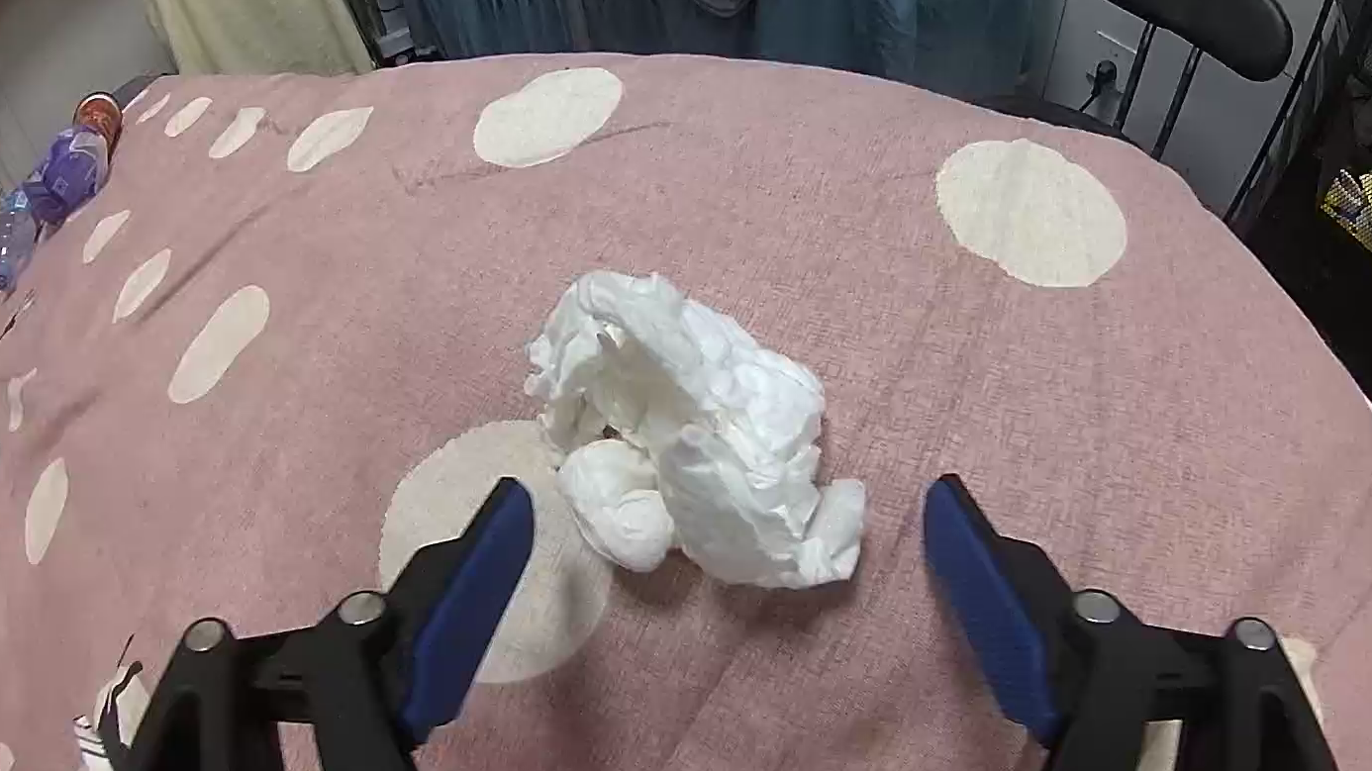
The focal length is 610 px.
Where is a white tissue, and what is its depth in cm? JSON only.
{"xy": [710, 464], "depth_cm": 10.0}
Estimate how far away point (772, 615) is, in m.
0.123
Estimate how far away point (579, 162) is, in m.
0.223
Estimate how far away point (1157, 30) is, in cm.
62.1
